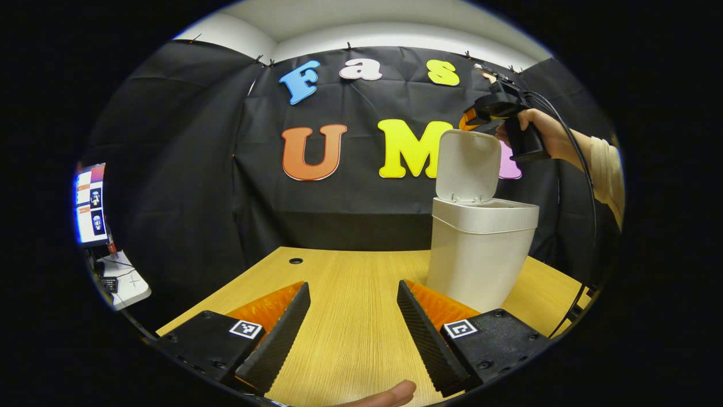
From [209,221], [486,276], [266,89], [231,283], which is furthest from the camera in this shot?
[266,89]

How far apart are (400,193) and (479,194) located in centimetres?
37.1

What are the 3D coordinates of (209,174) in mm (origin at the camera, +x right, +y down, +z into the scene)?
(-637, -147, 569)

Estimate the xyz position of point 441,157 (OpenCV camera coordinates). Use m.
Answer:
(0.190, -0.124, 0.397)

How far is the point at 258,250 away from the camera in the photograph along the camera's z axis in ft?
2.45

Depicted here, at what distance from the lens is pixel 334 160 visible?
29.22 inches

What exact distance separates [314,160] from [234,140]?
0.44 meters

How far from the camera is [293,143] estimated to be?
73.0 centimetres

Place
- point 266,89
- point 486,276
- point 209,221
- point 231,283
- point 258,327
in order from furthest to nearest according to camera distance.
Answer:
point 266,89 > point 209,221 > point 231,283 > point 486,276 > point 258,327

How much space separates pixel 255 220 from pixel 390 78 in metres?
1.03

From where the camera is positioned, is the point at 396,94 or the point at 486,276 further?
the point at 396,94

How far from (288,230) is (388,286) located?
0.50 metres

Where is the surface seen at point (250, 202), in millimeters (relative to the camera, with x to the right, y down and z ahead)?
(-505, -7, 735)

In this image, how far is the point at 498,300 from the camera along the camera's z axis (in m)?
0.25

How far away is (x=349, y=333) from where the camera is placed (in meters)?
0.26

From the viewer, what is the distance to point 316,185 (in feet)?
2.43

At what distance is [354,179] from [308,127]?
0.34 meters

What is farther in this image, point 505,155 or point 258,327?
point 505,155

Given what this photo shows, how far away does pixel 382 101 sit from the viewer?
731 millimetres

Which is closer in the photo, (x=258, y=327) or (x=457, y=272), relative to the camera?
(x=258, y=327)

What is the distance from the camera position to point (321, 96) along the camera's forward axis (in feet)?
2.40

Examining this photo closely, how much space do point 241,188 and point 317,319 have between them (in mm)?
712

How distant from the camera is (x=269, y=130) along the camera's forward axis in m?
0.72
